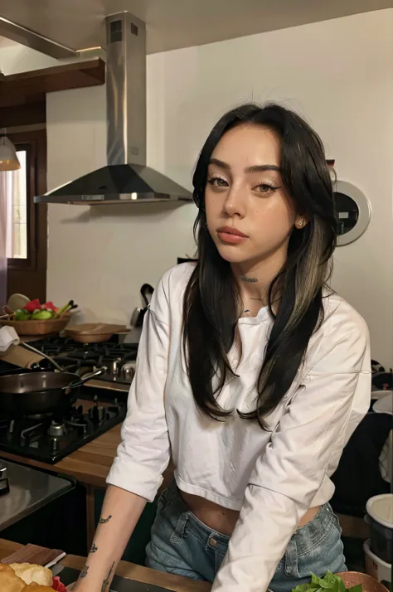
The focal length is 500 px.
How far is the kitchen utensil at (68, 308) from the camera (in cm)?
250.6
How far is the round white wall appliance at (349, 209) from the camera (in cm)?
202.3
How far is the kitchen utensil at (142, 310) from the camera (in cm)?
245.5
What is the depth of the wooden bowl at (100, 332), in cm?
234.6
